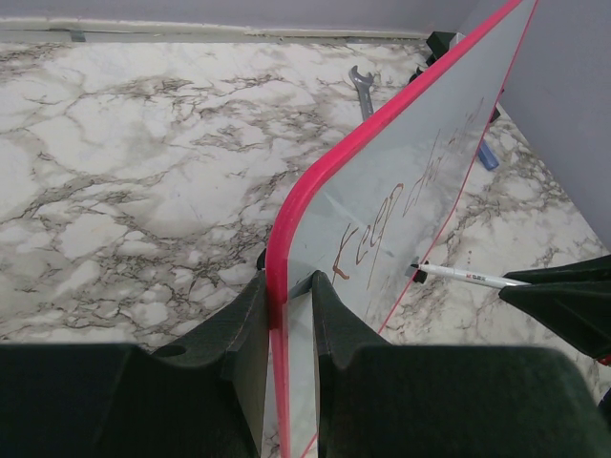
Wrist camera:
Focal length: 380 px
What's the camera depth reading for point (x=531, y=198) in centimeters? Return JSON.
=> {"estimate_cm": 70.4}
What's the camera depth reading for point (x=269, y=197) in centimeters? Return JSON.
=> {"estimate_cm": 45.5}
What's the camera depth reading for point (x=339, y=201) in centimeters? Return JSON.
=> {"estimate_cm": 13.7}
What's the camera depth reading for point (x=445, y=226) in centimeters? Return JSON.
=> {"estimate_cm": 56.6}
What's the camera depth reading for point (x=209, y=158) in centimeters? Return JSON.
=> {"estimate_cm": 44.4}
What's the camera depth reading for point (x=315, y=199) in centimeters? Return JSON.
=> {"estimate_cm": 11.8}
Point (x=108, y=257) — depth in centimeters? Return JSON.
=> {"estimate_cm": 34.9}
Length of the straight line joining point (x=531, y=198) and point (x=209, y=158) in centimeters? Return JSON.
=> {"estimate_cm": 60.0}
